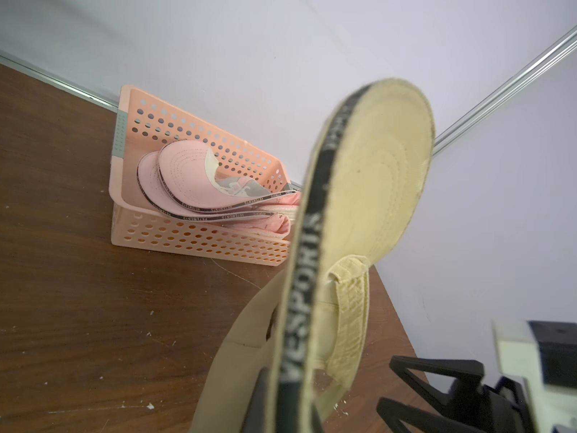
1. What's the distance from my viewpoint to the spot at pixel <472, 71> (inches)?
23.0 inches
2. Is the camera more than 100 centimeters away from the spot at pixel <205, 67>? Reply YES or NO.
NO
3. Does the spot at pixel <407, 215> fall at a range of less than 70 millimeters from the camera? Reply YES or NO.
NO
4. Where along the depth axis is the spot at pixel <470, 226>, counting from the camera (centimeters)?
65.1 centimeters
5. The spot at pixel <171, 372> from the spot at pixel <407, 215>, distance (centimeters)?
27.4 centimeters
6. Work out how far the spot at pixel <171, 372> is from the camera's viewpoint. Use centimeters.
24.8 centimeters
